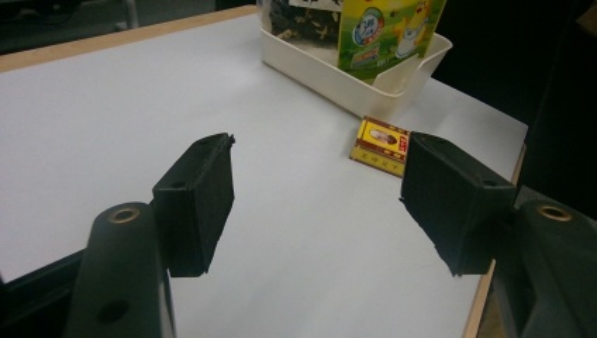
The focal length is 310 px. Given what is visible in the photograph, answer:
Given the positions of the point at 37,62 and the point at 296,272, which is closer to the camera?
the point at 296,272

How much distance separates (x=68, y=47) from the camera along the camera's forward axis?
1.341ft

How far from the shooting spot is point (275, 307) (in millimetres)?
216

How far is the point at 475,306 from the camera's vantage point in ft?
0.811

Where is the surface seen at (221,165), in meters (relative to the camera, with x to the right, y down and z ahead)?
(-0.024, -0.001, 0.094)

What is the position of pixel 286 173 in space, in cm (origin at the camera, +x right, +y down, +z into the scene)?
(-1.2, 0.5, 30.8)

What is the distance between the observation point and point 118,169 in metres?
0.272

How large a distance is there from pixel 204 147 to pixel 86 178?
225 mm

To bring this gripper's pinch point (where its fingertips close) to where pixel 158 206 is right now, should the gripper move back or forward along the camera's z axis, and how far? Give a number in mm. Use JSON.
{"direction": "back", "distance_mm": 34}

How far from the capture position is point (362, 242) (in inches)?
10.58

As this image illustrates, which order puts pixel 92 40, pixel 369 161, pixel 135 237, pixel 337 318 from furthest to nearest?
pixel 92 40
pixel 369 161
pixel 337 318
pixel 135 237

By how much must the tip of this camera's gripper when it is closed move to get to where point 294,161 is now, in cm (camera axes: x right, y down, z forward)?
(-0.9, -0.4, 21.6)

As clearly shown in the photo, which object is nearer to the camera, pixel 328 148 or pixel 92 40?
pixel 328 148

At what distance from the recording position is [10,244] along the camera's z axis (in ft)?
0.690

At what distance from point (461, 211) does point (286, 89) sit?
36.5cm

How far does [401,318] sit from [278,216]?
0.127 meters

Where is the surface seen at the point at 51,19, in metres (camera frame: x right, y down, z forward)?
(-1.359, -0.826, 1.667)

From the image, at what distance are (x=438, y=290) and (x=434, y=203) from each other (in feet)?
0.647

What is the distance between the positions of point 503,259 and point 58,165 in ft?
1.052

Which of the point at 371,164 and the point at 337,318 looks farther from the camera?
the point at 371,164

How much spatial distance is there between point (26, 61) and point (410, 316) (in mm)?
496

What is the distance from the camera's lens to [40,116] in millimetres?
298

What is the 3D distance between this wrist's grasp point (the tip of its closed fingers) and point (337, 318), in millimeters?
159

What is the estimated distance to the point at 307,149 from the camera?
1.115 ft

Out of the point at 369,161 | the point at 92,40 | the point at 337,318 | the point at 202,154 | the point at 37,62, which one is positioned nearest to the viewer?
the point at 202,154

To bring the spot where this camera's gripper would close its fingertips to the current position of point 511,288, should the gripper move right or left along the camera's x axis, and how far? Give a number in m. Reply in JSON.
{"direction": "right", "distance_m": 0.044}

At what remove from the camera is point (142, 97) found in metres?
0.349
